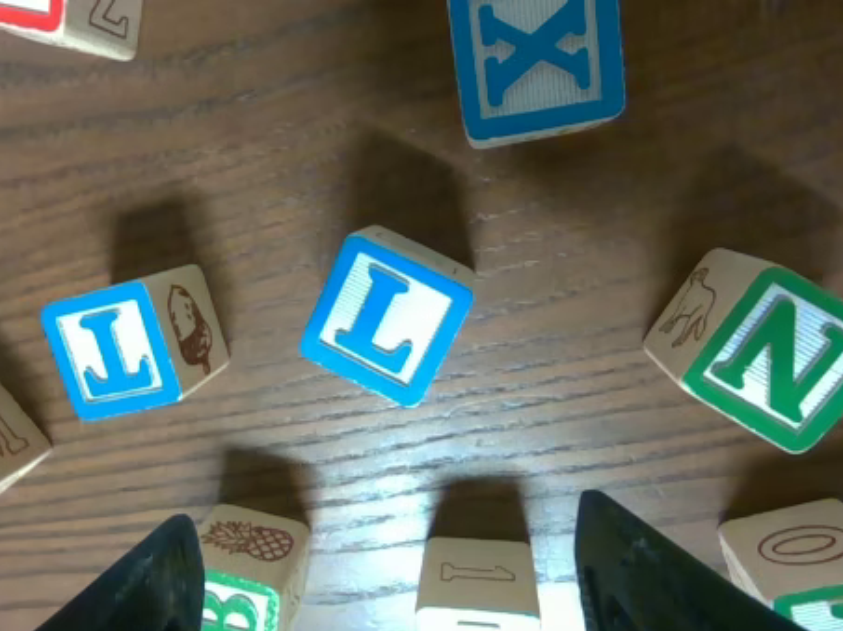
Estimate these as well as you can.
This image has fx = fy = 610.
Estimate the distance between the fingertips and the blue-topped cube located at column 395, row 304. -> 0.054 metres
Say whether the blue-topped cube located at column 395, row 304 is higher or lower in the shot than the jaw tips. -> higher
